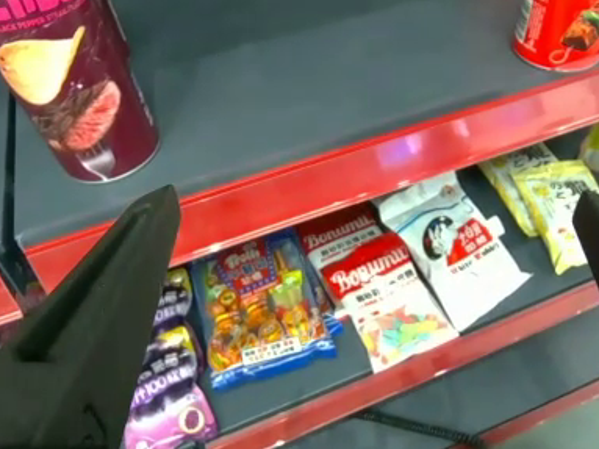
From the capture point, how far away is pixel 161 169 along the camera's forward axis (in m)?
0.338

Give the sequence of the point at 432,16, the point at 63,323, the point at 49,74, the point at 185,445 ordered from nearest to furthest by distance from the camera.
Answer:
the point at 63,323 → the point at 49,74 → the point at 432,16 → the point at 185,445

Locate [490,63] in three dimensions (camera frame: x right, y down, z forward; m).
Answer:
(0.143, -0.120, 0.374)

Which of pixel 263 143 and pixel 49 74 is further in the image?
pixel 263 143

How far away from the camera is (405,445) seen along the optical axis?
97.2 centimetres

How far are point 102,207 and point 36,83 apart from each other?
3.05 inches

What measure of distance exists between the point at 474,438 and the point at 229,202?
859mm

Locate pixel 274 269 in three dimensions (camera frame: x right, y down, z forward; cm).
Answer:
(-3.4, 6.4, 73.2)

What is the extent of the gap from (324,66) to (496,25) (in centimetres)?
14.7

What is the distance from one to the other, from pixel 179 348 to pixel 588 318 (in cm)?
88.4

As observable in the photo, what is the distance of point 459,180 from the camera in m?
0.834

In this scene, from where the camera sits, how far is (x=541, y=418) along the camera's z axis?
39.75 inches

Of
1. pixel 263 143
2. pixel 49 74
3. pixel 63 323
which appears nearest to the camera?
pixel 63 323

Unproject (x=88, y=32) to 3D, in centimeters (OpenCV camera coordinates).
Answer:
(-10.9, -10.0, 27.8)

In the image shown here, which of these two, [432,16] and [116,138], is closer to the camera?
[116,138]

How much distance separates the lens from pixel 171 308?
0.728m

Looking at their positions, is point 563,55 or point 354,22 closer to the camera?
point 563,55

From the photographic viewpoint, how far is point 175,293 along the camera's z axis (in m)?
0.744

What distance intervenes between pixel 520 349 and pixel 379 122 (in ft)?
2.914

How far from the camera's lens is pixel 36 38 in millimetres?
266

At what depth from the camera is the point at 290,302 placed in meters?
0.702

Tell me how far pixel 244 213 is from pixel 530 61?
23.7 cm

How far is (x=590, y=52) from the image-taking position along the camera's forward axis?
34.9 cm
